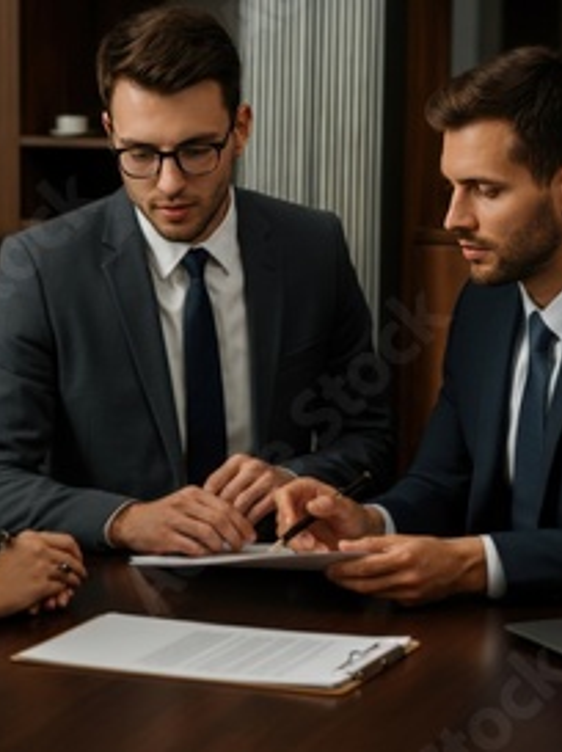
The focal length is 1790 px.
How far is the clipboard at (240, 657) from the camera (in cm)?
160.7
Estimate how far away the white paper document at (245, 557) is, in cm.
182.5
